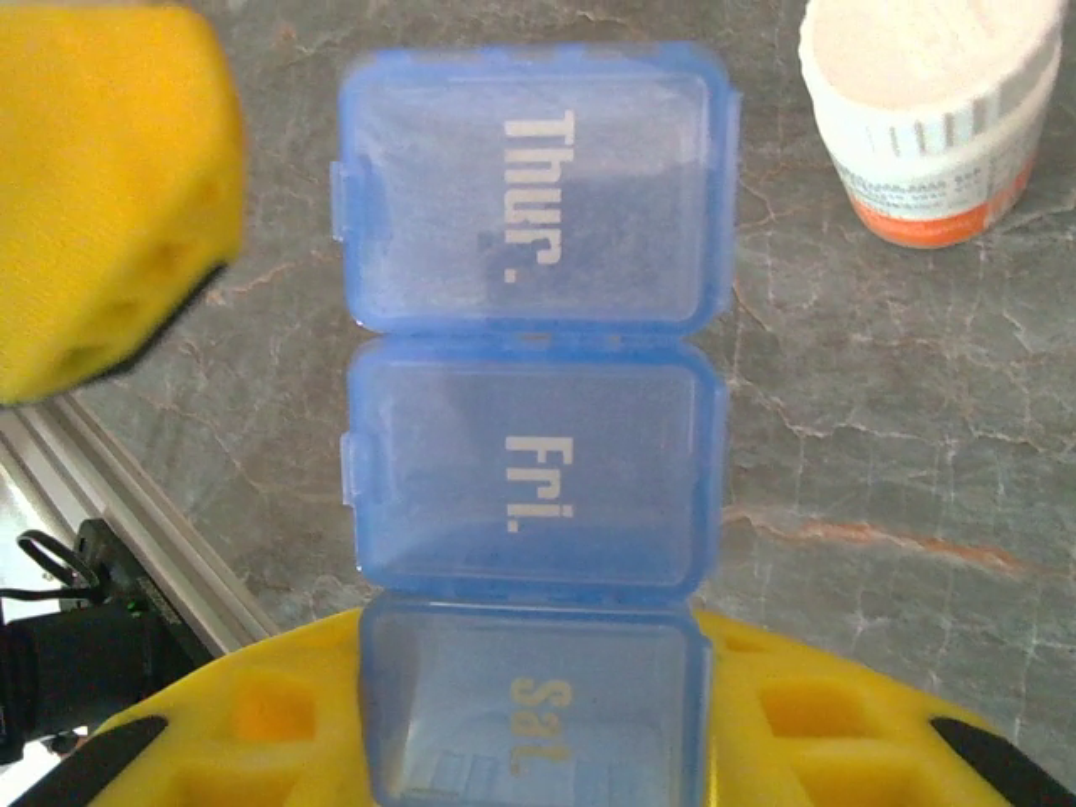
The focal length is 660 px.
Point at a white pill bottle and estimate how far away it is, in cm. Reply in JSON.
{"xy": [928, 91], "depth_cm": 11.4}
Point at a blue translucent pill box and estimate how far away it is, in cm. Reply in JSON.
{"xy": [532, 197], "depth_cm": 6.5}
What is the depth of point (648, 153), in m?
0.06
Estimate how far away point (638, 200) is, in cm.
6.4
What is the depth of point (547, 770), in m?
0.07
